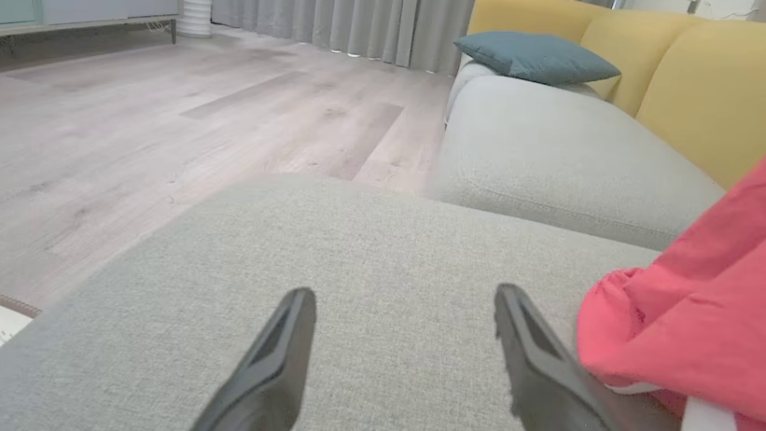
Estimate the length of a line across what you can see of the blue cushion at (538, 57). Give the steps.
Real size ≈ 64.0 cm
Opposite edges: (457, 40), (617, 74)
Size in the image = sqrt((617 - 457)^2 + (74 - 40)^2) = 164 px
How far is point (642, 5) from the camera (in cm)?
264.7
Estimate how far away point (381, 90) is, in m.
2.69
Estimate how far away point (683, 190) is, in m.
0.75
